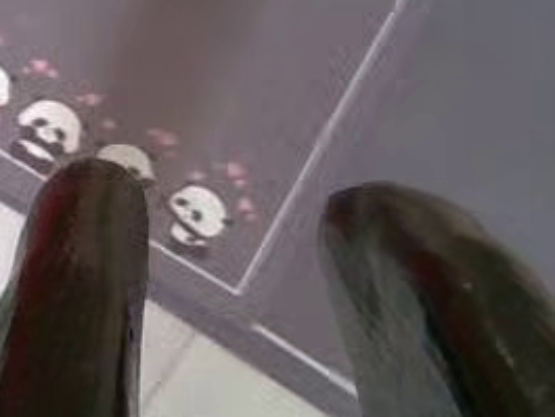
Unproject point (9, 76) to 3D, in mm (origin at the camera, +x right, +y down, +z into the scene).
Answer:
(-205, -101, 626)

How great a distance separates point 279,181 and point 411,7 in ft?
0.58

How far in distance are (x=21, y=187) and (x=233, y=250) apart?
0.551 feet

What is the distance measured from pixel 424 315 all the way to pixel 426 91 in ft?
2.10

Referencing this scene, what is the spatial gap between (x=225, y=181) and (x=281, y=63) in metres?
0.10

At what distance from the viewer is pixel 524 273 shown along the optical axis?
0.08 m

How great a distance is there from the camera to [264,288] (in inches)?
25.95

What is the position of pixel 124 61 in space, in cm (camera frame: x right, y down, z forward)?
(-11.8, -11.4, 64.5)

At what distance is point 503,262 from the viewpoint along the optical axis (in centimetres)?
7.9

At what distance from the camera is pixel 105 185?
86mm

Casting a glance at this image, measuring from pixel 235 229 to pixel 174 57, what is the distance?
0.14 metres

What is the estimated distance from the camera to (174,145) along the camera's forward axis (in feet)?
2.13

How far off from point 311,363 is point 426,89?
233 millimetres

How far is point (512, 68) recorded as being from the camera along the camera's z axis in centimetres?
71.6

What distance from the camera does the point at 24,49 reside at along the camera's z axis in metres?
0.63

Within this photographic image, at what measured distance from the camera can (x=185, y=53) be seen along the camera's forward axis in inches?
25.81

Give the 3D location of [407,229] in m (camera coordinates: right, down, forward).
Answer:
(0.012, 0.002, 0.086)

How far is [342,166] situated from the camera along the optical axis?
67.7 cm
